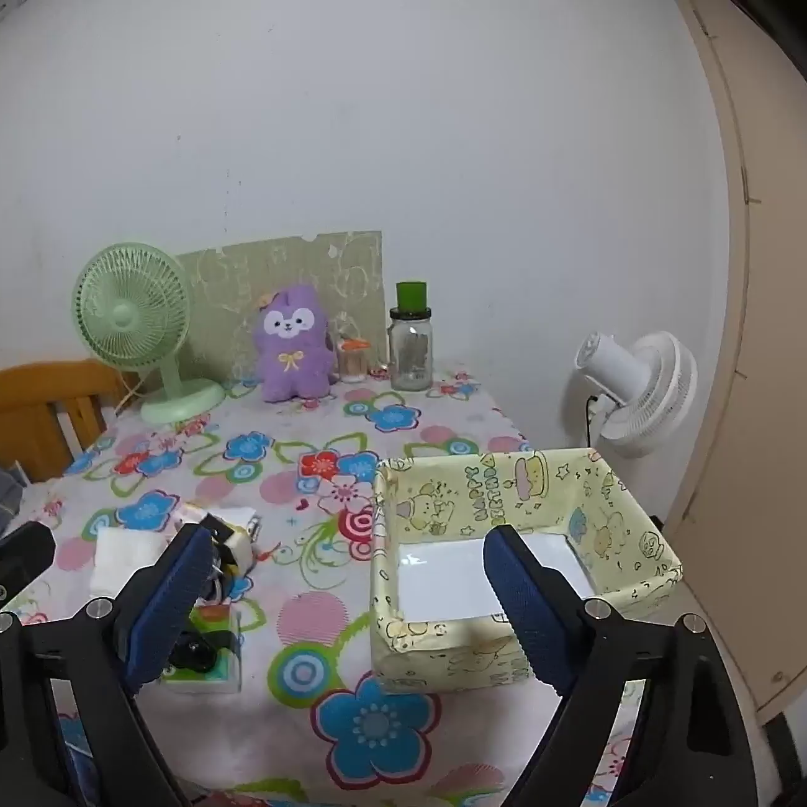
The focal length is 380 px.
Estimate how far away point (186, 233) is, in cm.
64.7
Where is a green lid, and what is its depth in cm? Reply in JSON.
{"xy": [410, 292], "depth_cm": 59.4}
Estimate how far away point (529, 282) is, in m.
0.709
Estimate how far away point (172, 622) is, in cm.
7.4
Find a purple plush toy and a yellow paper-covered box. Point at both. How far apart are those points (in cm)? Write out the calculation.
Purple plush toy: pixel (289, 331), depth ≈ 65.0 cm
Yellow paper-covered box: pixel (568, 491), depth ≈ 29.6 cm
Difference in the image plane ≈ 37.1 cm
Depth difference = 65.0 - 29.6 = 35.4 cm
Distance = sqrt(difference in the image plane^2 + depth difference^2) = sqrt(37.1^2 + 35.4^2) = 51.3 cm
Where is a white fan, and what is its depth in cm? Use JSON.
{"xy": [648, 382], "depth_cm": 58.9}
